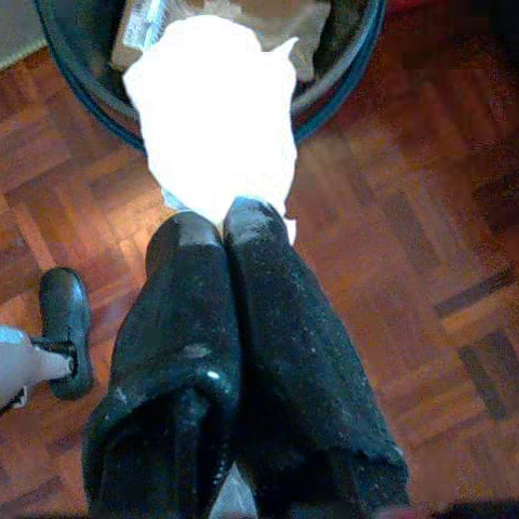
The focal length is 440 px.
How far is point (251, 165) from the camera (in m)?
0.108
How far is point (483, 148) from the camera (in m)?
0.615
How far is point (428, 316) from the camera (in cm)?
64.2
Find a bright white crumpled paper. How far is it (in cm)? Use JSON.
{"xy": [210, 114], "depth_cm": 10.7}
